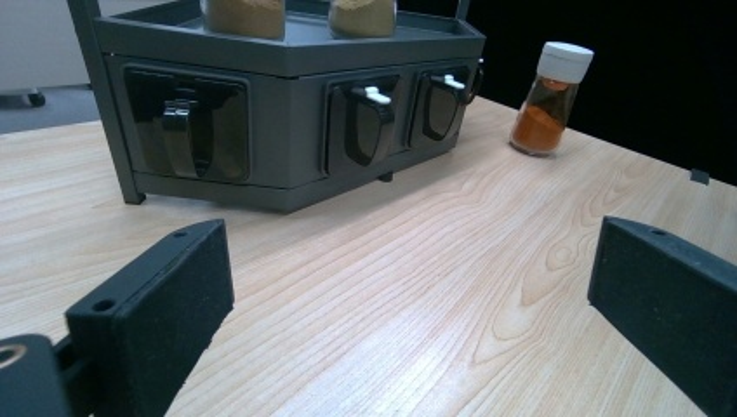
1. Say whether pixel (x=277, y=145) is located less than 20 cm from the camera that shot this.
No.
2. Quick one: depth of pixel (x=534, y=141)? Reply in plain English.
Pixel (x=534, y=141) is at a depth of 56.4 cm.
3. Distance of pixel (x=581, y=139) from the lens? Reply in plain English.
The distance between the lens and pixel (x=581, y=139) is 67.5 cm.
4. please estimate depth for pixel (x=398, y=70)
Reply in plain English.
Along the camera's viewing axis, pixel (x=398, y=70) is 38.7 cm out.
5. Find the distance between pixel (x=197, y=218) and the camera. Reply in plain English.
Along the camera's viewing axis, pixel (x=197, y=218) is 35.0 cm out.
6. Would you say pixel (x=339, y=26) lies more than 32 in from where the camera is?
No.
